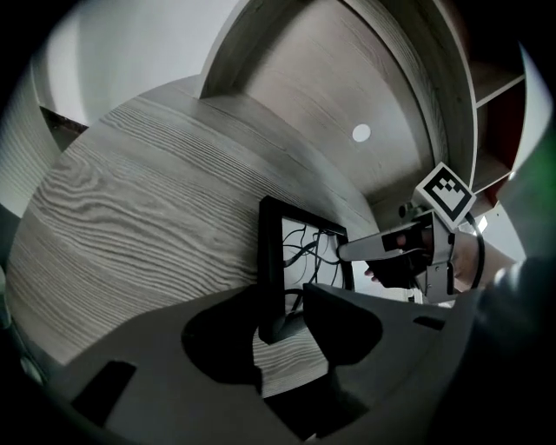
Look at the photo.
depth of the spot at pixel column 302, row 126 relative to the spot at pixel column 256, row 225, how much more
Roughly is fine. Reply in plain English.

Something like 147 mm.

What's the camera's distance to the spot at pixel column 352, row 226? Roughly is fine. Reply in plain English.

263 mm from the camera.

So how far away from us is the spot at pixel column 204, row 167 in this picture? Roughly is fine. Reply in plain English.

110 mm or so.

